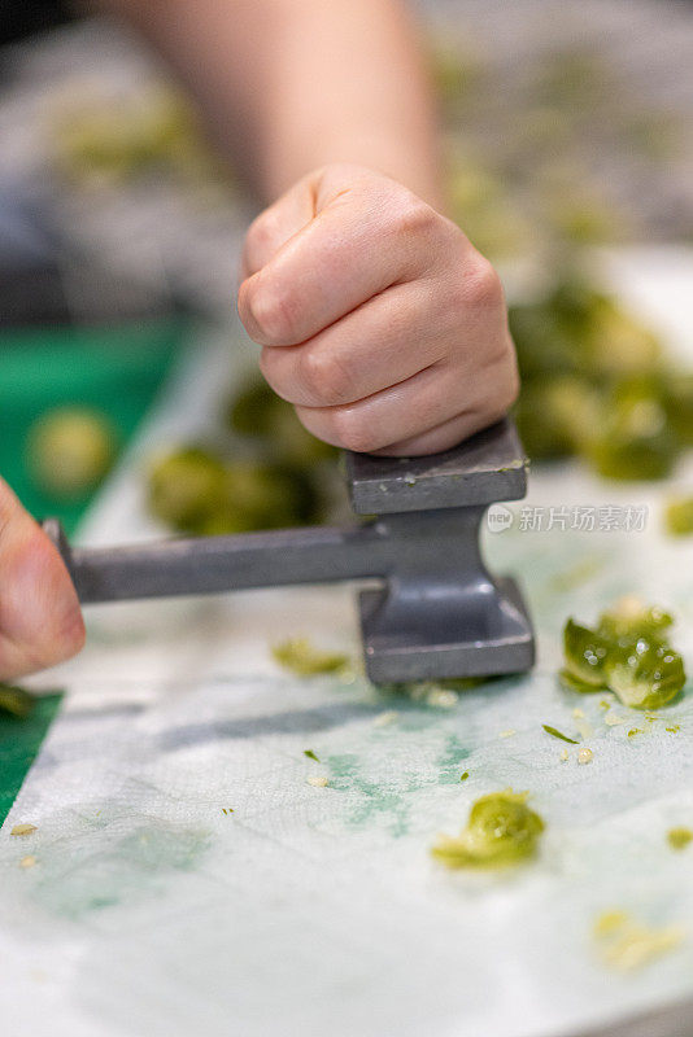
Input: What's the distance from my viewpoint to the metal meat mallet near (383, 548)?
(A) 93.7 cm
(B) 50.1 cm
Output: (B) 50.1 cm
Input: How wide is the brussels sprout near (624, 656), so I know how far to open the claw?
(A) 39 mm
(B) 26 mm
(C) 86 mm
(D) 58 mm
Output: (A) 39 mm
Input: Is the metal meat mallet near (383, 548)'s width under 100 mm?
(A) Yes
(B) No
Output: (A) Yes
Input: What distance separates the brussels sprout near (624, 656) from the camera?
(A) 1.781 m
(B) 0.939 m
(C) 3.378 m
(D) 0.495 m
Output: (D) 0.495 m
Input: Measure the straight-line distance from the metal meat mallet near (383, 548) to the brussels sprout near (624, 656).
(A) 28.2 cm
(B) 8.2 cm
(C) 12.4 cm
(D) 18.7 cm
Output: (B) 8.2 cm
